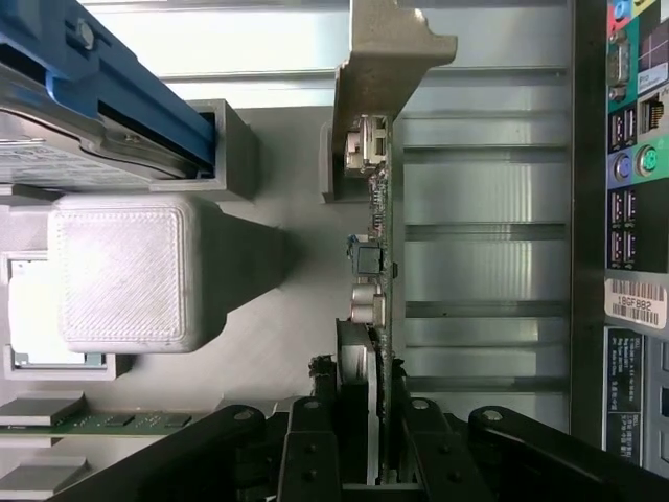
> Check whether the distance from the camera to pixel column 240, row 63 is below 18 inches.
yes
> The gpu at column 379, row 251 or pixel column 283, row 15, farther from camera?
Pixel column 283, row 15.
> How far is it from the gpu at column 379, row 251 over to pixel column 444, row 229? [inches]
About 3.4 inches.
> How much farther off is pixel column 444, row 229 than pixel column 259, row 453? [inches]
That's about 4.5 inches.
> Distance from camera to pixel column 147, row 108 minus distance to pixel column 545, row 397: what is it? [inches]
Depth difference is -3.6 inches.
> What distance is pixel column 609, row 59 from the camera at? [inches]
That's 7.3 inches.
